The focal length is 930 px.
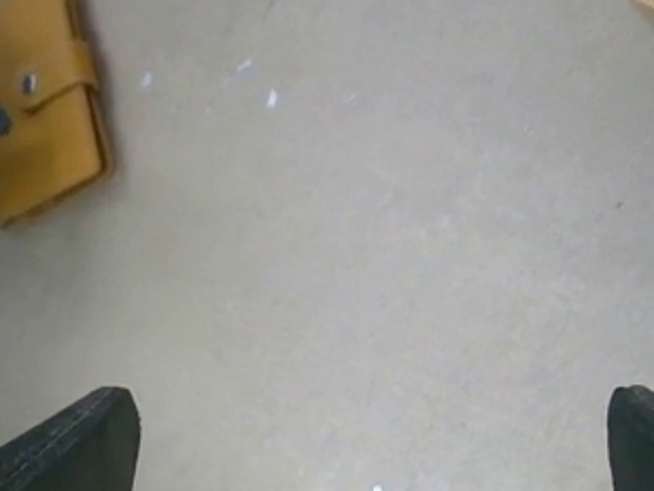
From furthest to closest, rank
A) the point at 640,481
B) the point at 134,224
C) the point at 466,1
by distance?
the point at 134,224, the point at 466,1, the point at 640,481

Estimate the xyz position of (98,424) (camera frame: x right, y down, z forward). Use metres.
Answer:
(-0.032, 0.025, 0.129)

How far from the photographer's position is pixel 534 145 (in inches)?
12.75

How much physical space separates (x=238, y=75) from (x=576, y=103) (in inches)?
5.82

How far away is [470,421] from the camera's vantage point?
12.93 inches

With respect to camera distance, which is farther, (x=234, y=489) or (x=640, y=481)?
(x=234, y=489)

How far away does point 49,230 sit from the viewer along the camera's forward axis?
45.2cm

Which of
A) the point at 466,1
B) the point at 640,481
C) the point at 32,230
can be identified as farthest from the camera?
the point at 32,230

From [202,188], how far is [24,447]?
0.293 m

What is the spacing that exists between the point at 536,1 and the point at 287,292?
0.146 m

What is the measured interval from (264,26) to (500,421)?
0.622ft

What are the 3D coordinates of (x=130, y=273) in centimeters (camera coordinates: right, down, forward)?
(-8.8, 1.3, 42.2)

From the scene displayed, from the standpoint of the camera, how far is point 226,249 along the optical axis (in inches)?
15.49

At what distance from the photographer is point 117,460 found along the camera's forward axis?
0.139m

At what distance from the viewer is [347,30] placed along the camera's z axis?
1.214 ft

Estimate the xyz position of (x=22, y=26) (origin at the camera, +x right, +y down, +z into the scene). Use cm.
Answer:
(-14.1, -10.1, 44.5)

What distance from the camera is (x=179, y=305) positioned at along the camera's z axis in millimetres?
405

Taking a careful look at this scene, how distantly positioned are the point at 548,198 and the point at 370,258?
2.90 inches

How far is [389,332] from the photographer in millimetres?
349

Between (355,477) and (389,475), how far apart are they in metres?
0.015

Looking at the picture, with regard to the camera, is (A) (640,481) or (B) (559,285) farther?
(B) (559,285)

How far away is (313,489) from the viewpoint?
0.362 meters

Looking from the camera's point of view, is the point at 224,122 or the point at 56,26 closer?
the point at 224,122
